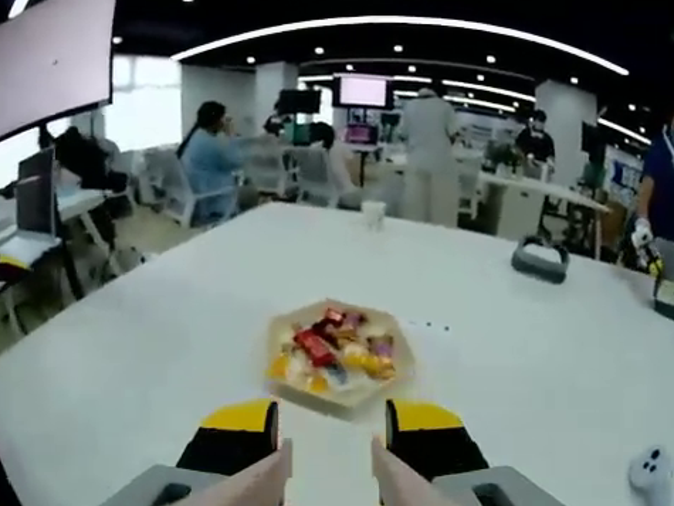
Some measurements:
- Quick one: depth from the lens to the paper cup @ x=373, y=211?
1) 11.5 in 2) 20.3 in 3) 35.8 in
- 3
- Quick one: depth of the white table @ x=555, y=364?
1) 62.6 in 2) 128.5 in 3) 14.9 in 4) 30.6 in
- 3
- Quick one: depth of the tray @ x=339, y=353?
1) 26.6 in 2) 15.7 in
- 2
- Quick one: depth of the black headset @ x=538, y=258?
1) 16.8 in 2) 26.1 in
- 2
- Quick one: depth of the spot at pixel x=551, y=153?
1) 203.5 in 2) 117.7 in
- 2
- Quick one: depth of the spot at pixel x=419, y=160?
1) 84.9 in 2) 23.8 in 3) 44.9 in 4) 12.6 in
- 1
